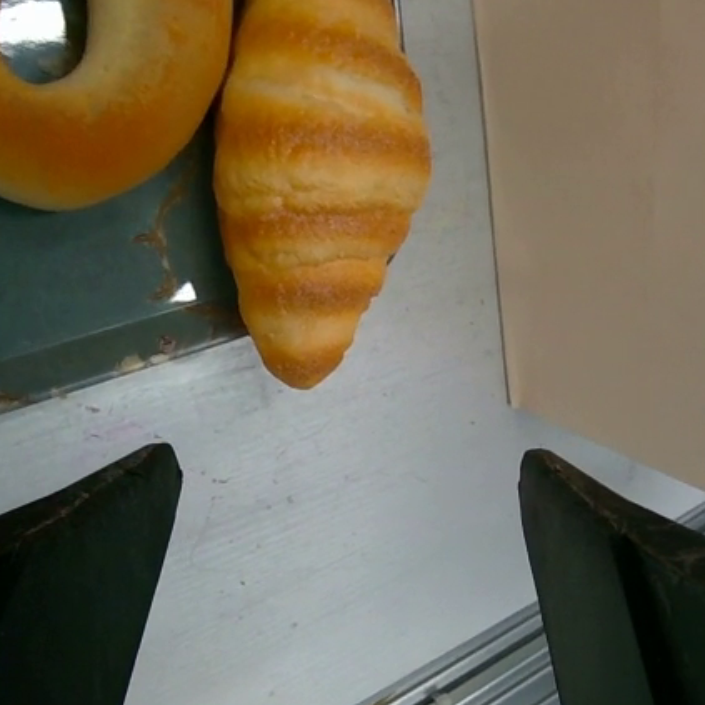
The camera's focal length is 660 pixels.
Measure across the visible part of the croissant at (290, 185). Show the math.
Physical size ≈ 6.4 cm
Endpoints: (214, 185), (427, 185)
Size in the image = 427 - 214 = 213 px
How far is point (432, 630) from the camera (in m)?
0.35
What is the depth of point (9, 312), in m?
0.20
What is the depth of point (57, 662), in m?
0.10
